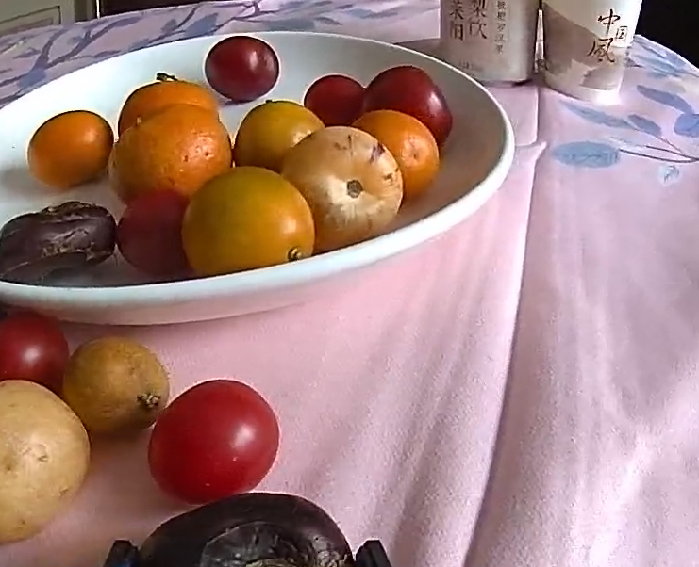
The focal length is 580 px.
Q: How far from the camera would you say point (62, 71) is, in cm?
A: 44.2 cm
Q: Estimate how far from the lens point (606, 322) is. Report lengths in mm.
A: 183 mm
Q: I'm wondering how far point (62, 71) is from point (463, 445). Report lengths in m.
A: 0.465 m
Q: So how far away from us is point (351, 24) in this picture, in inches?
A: 18.4 in
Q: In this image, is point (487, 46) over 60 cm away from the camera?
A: no
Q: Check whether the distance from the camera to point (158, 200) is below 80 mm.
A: no
